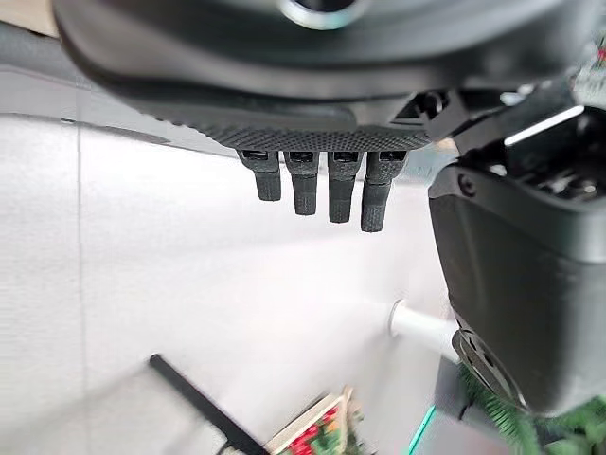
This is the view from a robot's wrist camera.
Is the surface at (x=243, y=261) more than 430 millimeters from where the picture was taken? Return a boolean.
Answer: True
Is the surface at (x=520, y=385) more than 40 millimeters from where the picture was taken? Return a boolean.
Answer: True
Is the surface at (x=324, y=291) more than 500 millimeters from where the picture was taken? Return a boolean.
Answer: True
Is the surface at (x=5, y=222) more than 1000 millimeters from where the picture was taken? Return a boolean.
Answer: False
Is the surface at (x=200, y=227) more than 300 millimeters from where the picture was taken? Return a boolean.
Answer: True
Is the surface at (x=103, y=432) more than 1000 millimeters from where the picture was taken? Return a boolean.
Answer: False
